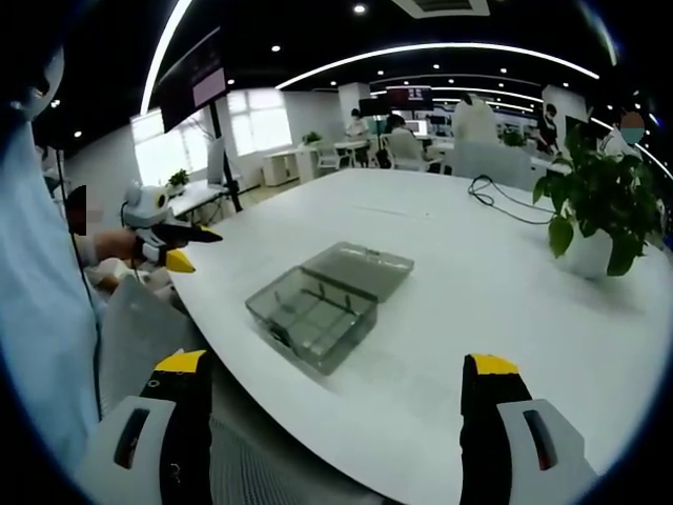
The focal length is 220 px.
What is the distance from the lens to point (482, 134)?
1.582 meters

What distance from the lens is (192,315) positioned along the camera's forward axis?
366 mm

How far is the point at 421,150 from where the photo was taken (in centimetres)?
188.2

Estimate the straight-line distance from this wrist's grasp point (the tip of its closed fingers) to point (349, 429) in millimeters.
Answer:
130

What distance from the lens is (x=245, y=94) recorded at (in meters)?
3.845

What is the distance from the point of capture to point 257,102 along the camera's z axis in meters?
4.125

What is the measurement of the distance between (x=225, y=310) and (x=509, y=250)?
0.609m

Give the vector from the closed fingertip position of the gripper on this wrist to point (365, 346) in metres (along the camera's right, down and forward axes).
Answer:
(0.033, 0.054, 0.151)

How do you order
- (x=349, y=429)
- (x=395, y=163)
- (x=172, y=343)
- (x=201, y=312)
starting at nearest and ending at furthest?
(x=349, y=429), (x=172, y=343), (x=201, y=312), (x=395, y=163)

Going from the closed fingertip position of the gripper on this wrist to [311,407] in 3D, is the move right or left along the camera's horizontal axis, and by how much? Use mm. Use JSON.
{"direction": "left", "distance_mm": 33}

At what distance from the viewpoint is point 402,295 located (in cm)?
34.9

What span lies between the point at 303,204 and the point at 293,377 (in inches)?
26.90

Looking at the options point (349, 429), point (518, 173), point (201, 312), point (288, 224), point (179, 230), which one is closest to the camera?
point (349, 429)

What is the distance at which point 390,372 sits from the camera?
237 millimetres

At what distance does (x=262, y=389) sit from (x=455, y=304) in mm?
303

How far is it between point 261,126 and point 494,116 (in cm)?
480.3

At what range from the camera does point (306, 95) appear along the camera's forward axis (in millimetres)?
4817

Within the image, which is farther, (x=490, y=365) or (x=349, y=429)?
(x=349, y=429)

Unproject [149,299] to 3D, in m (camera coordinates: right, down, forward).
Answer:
(-0.320, 0.069, 0.277)

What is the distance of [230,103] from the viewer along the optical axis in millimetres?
3731

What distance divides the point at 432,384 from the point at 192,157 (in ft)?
16.926

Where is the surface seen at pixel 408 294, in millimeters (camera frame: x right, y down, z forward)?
(117, 57, 349)

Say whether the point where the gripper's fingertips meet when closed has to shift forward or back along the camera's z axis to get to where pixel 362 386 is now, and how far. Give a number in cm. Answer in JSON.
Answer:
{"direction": "forward", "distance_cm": 10.2}

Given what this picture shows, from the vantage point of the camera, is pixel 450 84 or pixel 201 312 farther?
pixel 450 84

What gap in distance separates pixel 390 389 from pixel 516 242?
0.470m

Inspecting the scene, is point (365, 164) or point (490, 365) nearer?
point (490, 365)

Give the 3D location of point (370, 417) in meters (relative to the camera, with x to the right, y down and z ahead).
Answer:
(0.036, 0.169, 0.193)
